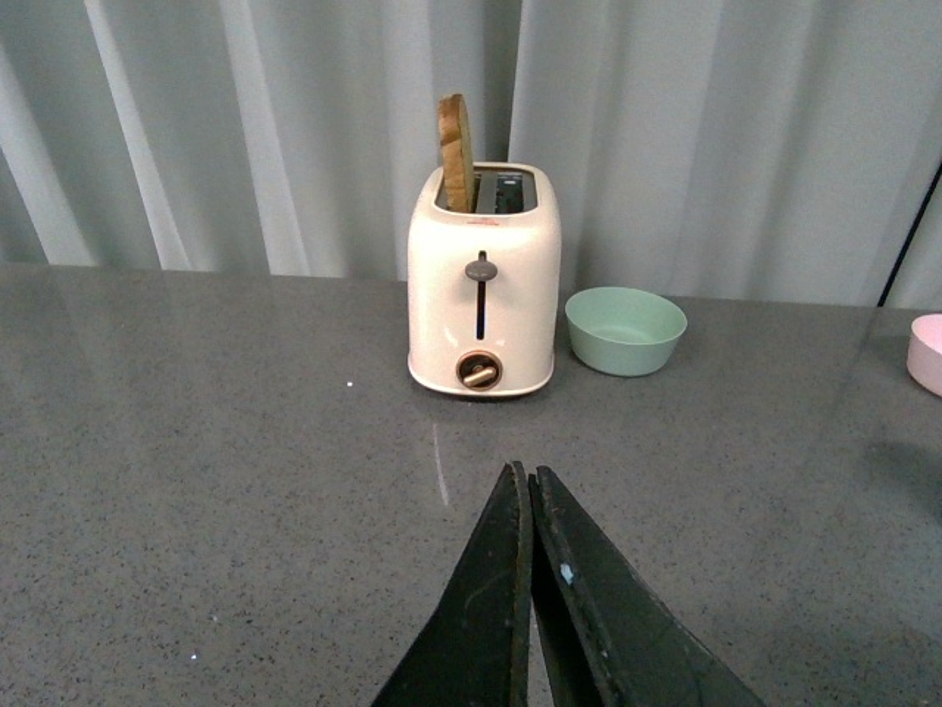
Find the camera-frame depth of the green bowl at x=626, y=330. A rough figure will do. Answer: Approximately 65 centimetres.
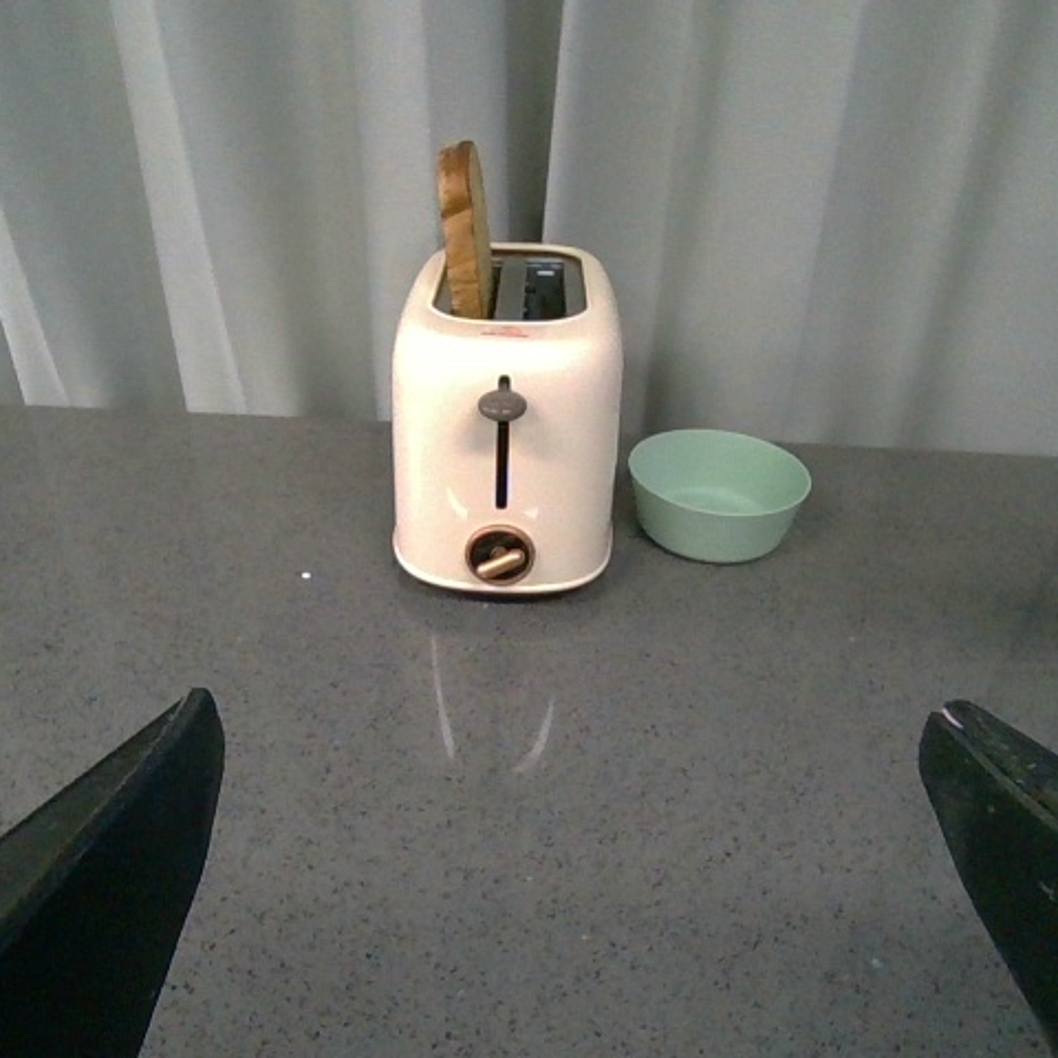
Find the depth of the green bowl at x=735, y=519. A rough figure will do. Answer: Approximately 54 centimetres.
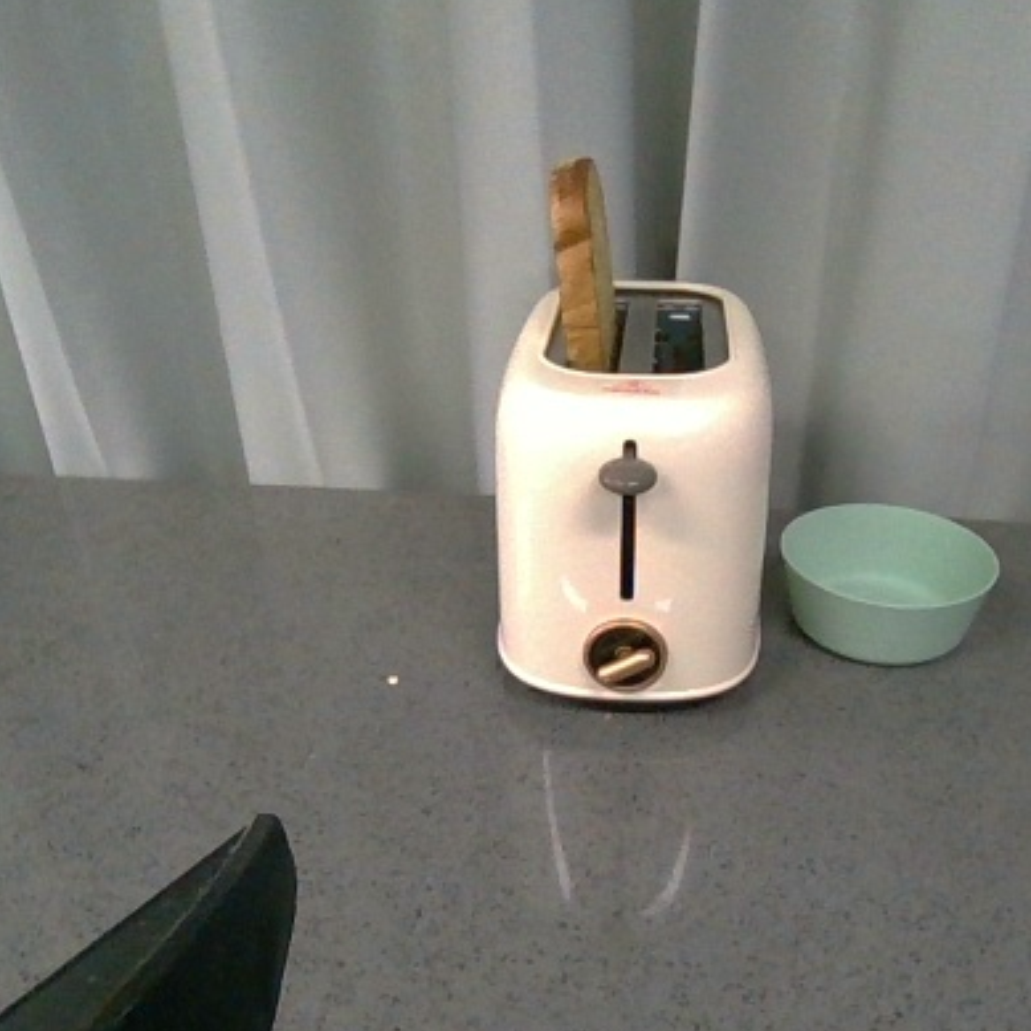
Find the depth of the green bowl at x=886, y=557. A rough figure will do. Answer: Approximately 65 centimetres.
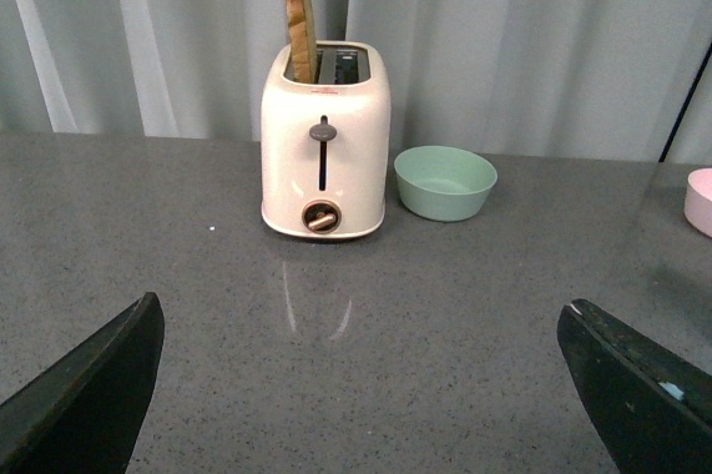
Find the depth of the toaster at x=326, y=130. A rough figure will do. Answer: Approximately 44 centimetres.
